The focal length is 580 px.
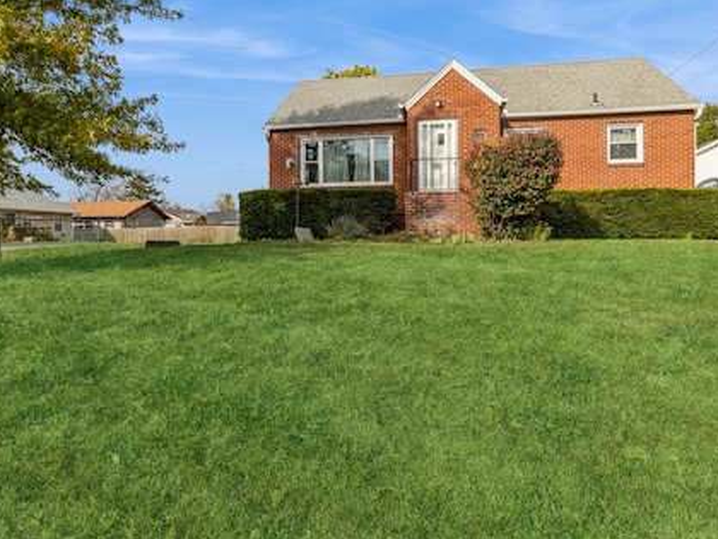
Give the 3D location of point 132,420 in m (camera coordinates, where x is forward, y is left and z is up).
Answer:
(3.69, 1.44, -0.95)

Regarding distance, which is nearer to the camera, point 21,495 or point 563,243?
point 21,495

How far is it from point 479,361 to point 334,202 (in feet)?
40.6

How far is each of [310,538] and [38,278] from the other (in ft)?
20.2

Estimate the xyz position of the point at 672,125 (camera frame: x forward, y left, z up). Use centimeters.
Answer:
(1682, -899, 413)

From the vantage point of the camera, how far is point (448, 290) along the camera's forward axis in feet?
21.3

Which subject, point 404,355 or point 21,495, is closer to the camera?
point 21,495

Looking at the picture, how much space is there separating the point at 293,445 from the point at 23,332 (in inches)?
117

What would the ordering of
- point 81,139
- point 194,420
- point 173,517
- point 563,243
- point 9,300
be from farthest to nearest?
point 563,243, point 81,139, point 9,300, point 194,420, point 173,517

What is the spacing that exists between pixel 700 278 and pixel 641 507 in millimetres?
5105

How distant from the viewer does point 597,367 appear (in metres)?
4.53

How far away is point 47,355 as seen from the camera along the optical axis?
179 inches

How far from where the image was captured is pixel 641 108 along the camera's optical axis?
16.8m

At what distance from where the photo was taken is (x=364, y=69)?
35.3 m

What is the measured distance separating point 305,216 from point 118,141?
8042 mm

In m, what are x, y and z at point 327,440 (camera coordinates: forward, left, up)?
(3.55, 0.19, -1.03)

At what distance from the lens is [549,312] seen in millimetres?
5751

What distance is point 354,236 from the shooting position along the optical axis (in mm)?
15507

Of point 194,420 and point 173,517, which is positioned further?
point 194,420

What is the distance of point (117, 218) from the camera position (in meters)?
58.7

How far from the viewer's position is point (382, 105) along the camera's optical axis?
19.0 meters

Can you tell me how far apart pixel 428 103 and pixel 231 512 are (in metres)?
14.9

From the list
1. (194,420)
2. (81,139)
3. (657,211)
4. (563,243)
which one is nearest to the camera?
(194,420)
